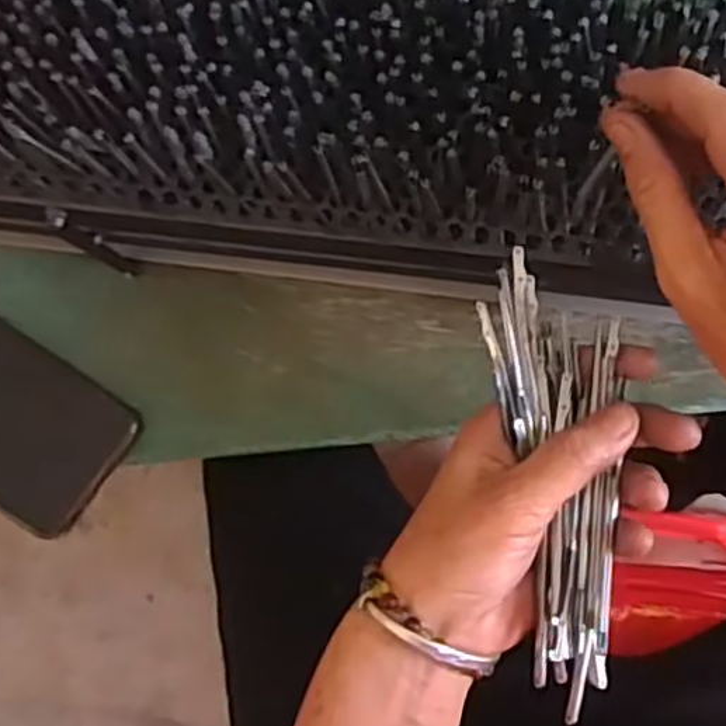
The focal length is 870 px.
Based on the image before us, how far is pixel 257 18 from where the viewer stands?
380 millimetres

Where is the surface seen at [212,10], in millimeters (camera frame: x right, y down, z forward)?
(-59, -151, 385)

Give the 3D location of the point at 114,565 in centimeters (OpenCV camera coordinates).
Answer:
(-28.4, 24.3, 114.6)

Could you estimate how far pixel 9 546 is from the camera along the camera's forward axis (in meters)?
1.16

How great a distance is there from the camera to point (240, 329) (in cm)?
49.4

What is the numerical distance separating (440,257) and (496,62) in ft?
0.30

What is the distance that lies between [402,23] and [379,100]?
0.04 metres

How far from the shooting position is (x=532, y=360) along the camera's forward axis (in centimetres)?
33.9

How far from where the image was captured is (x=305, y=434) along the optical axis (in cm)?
47.4

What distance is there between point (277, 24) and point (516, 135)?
4.44 inches

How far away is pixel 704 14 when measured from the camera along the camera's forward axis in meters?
0.34

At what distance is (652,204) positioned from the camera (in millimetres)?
273

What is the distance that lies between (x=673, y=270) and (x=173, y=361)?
0.30 meters

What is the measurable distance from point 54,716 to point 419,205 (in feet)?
3.17

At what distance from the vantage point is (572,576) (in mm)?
320

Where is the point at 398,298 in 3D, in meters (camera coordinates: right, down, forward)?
(0.024, -0.036, 0.476)

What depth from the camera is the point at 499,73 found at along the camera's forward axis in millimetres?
349
